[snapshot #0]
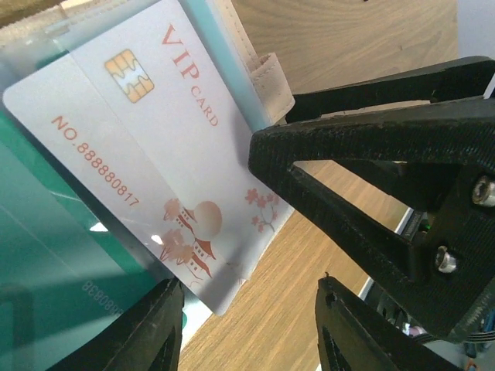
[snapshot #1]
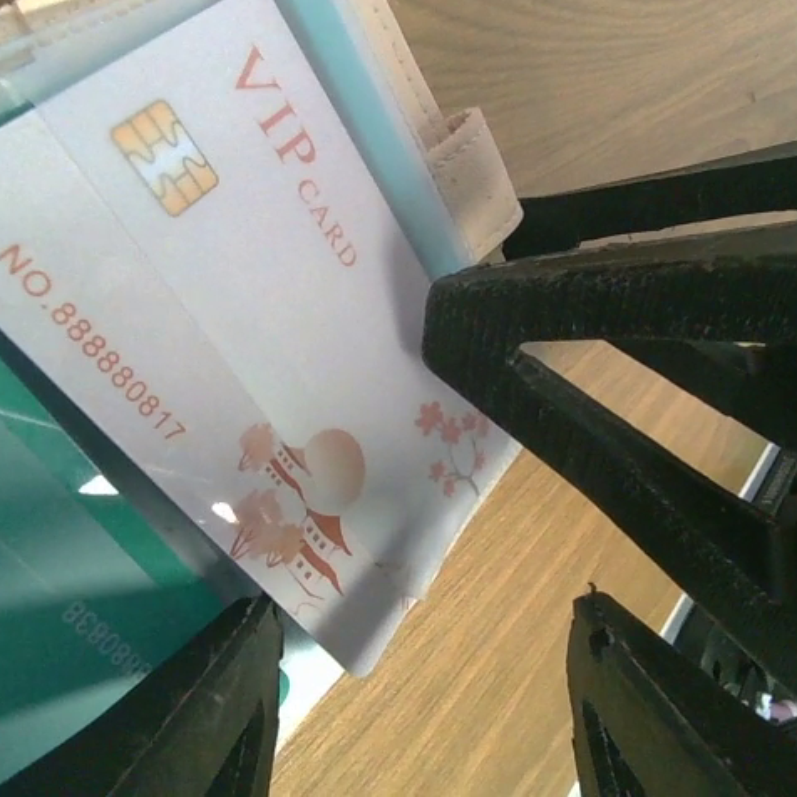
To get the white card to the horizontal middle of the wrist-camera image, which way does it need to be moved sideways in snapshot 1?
Right
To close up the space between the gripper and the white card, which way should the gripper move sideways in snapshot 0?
Left
